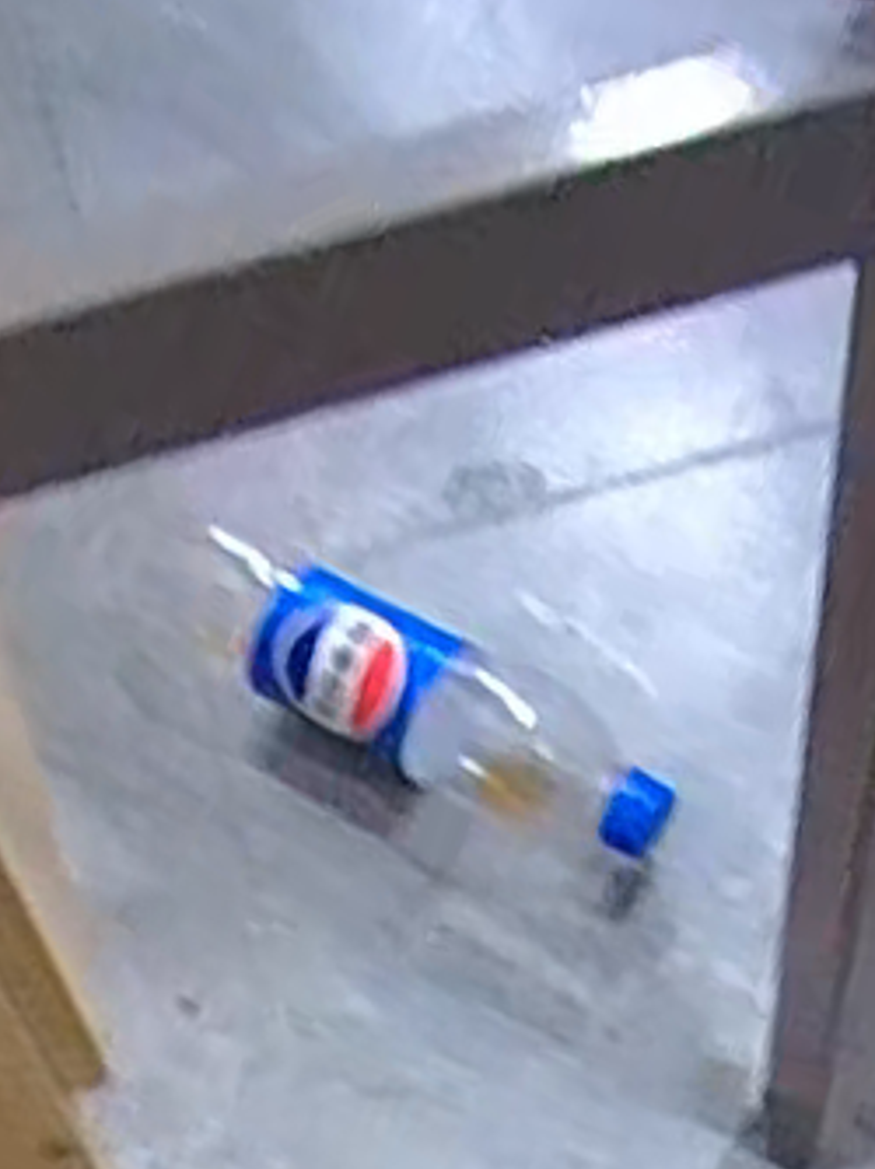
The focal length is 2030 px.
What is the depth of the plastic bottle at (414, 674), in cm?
78.6
